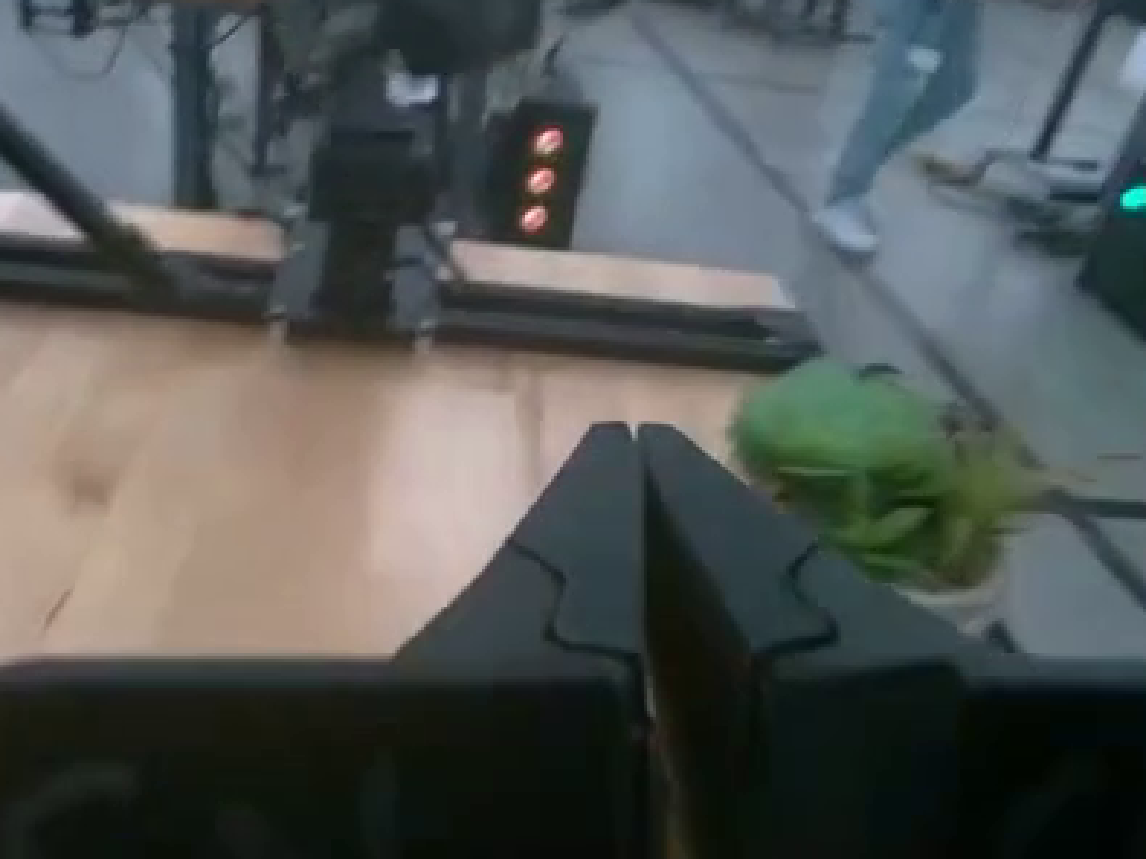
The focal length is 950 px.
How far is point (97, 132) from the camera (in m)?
2.29
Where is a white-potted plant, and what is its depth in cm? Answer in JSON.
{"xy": [909, 483], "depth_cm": 39.2}
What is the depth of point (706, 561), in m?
0.07
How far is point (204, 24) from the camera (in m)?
1.73
